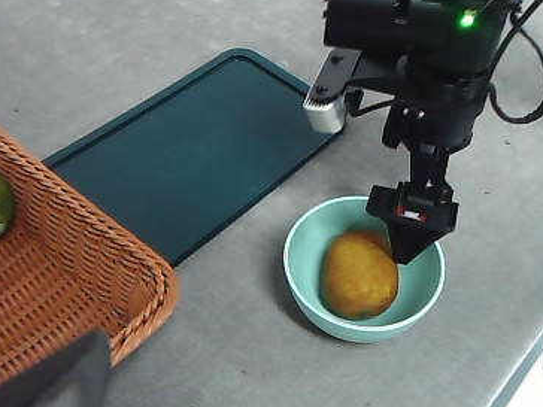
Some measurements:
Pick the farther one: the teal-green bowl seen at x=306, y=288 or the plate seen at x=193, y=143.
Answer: The plate.
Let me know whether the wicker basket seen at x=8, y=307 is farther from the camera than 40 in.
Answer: no
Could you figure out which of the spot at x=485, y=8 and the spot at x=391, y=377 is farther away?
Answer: Farther: the spot at x=391, y=377
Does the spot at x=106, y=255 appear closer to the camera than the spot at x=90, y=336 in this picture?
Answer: no
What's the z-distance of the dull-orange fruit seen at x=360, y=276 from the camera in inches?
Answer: Estimated at 19.8 in.
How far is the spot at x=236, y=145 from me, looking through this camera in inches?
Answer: It's 25.2 in away.
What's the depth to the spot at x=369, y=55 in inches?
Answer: 17.2 in from the camera.
